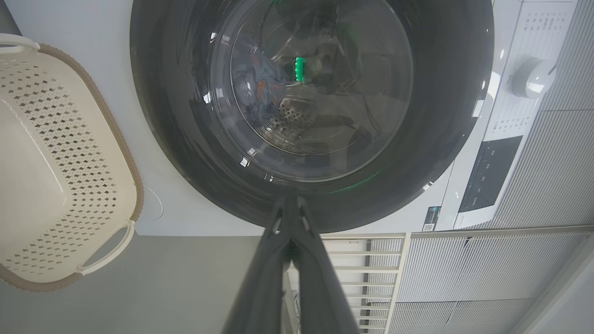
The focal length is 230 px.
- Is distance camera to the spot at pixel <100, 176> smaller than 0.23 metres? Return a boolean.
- false
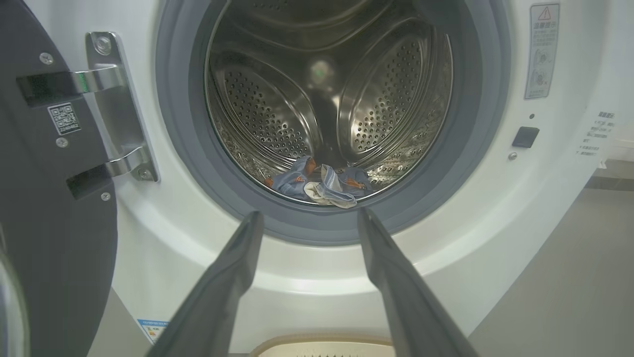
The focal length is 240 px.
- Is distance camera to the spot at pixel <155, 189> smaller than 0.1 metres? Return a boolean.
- false
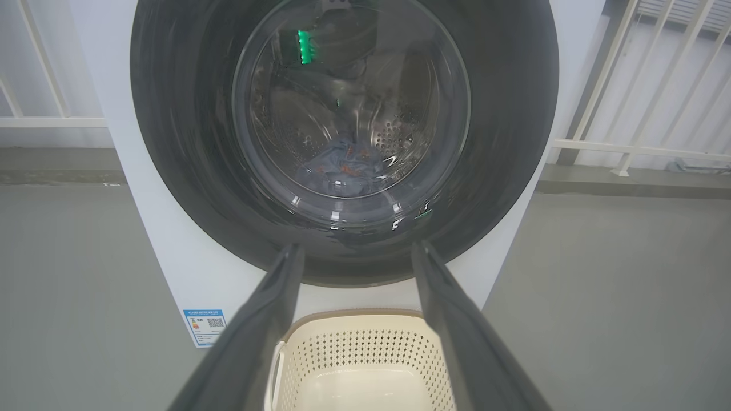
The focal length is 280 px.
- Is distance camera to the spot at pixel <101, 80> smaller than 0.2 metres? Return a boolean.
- false
